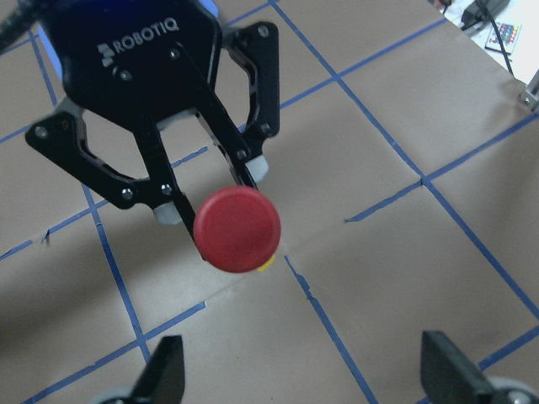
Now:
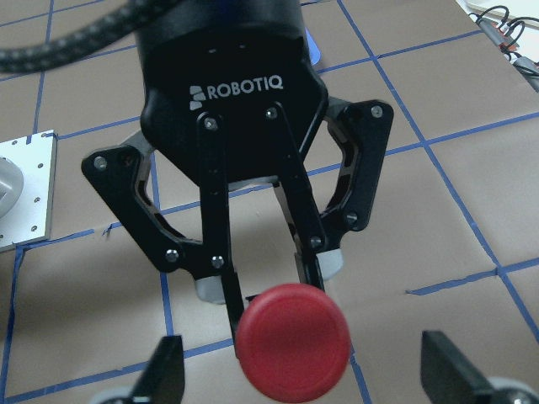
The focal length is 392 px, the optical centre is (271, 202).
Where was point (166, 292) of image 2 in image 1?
[120, 281]
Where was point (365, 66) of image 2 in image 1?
[265, 11]
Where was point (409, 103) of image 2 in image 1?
[315, 40]
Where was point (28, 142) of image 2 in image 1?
out of view
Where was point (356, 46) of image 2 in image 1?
out of view
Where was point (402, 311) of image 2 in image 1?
[344, 239]
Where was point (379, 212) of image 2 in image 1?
[307, 153]
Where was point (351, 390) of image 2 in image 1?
[313, 321]
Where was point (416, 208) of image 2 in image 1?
[340, 141]
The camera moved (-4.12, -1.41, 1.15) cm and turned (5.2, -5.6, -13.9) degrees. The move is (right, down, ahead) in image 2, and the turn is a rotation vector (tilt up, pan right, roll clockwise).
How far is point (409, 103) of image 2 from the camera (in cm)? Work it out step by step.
Same point in image 1: (315, 40)
Lens distortion: small
With the camera's turn undone = (315, 40) rotated by (-5.2, 5.6, 13.9) degrees = (385, 97)
Disparity in x = 385 − 409 = -24 px
Pixels from centre = 385 − 271 = 114 px
Depth = (focal length × move right − pixels from centre × move ahead) ÷ disparity = (392 × (-4.12) − 114 × 1.15) ÷ (-24) = (-1615.04 − 131.1) ÷ (-24) = -1746.14 ÷ (-24) = 72.8 cm
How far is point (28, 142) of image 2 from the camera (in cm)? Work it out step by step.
Same point in image 1: out of view, so can't triangulate
Depth ≈ 78.5 cm
